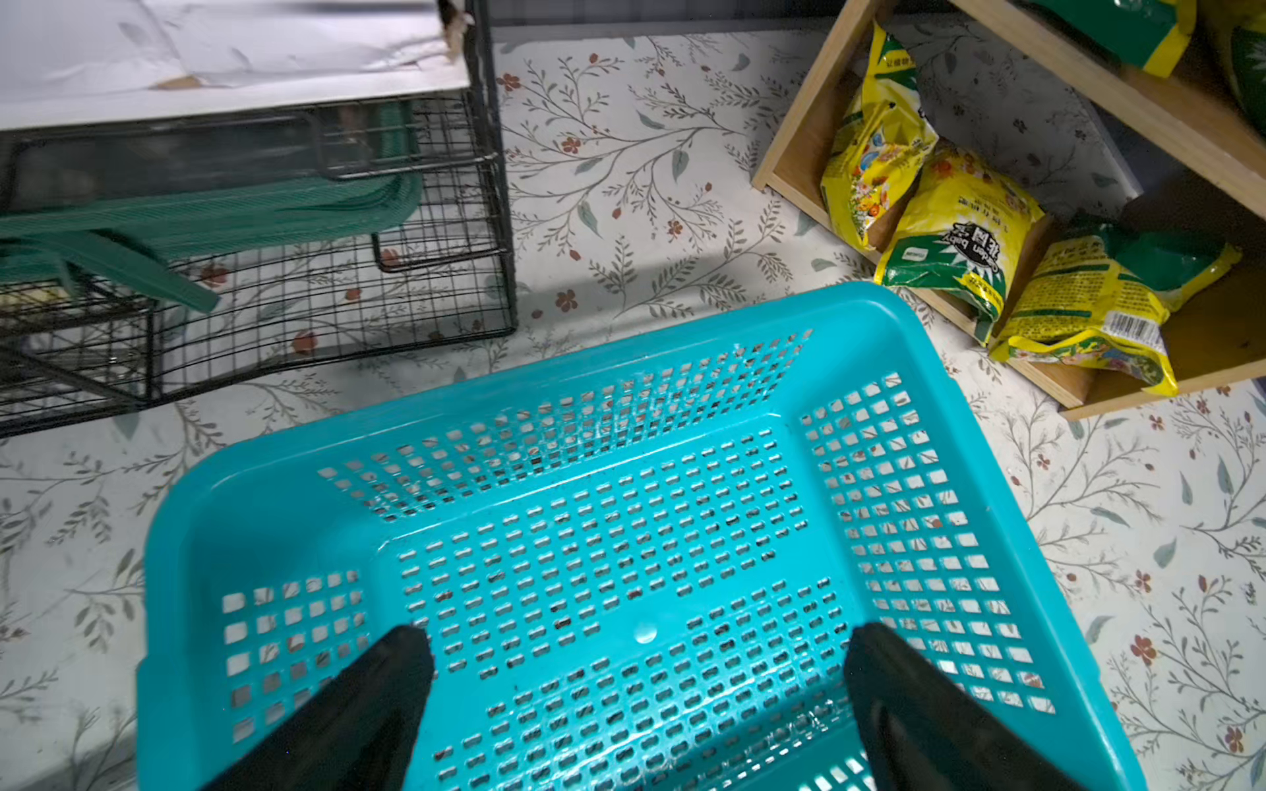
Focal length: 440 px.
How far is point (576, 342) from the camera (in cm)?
31.7
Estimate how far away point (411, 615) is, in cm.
25.3
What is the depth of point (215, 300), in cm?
20.4
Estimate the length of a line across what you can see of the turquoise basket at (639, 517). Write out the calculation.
Real size ≈ 36.8 cm
Edge pixels: (148, 542), (1031, 536)
Apparent size = sqrt((1031 - 148)^2 + (542 - 536)^2) = 883 px
